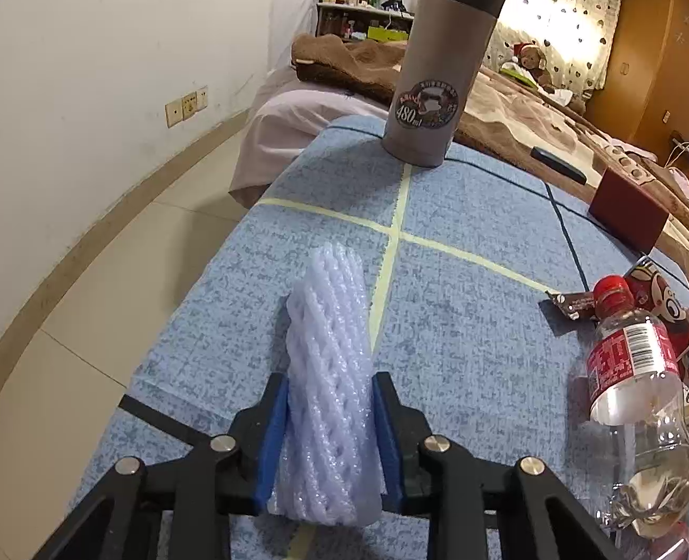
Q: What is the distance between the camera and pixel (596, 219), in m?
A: Around 0.301m
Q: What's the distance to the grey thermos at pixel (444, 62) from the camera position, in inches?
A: Around 8.2in
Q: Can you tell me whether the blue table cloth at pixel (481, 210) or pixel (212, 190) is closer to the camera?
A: The blue table cloth at pixel (481, 210)
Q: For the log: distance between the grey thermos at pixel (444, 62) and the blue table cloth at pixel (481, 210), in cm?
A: Around 12.6cm
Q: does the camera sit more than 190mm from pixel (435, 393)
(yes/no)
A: No
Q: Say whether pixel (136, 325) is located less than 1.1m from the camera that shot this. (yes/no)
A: Yes
